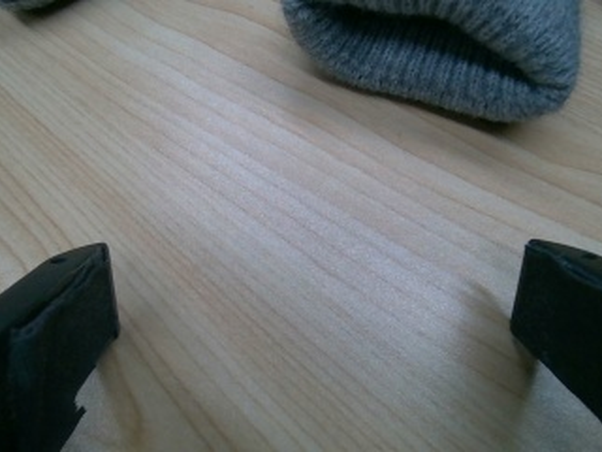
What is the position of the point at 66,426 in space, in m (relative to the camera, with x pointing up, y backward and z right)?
(-0.033, -0.065, -0.039)

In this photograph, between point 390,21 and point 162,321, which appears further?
point 390,21

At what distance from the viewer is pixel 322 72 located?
0.444ft

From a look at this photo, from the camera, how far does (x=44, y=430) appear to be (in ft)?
0.19

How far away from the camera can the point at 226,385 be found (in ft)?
0.30

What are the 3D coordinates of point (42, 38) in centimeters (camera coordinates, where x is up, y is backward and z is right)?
(6.6, -13.7, -9.1)

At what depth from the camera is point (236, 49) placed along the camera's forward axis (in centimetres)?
13.8

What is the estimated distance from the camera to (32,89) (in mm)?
126

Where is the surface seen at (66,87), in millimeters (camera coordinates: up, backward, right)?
(45, -127, -76)

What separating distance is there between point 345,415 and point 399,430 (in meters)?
0.01

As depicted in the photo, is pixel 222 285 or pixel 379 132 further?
pixel 379 132

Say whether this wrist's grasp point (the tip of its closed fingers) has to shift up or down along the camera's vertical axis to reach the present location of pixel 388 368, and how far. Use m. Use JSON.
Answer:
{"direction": "down", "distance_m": 0.026}

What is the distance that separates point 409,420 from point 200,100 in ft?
0.35

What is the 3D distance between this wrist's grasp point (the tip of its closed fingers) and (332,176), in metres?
0.02

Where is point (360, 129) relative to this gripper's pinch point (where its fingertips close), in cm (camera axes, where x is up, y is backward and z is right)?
(3.6, -1.2, 1.6)

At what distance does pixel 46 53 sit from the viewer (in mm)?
134

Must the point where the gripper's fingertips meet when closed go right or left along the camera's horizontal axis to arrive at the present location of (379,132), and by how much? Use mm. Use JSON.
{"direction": "right", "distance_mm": 21}

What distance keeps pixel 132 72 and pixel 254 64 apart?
0.04 m

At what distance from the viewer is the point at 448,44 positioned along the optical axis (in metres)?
0.12

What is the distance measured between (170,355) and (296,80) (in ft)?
0.30

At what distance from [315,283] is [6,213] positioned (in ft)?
0.28

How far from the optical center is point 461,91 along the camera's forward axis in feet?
0.39

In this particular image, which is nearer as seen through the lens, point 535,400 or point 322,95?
point 535,400

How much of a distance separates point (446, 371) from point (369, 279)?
27mm

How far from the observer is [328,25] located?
117 mm
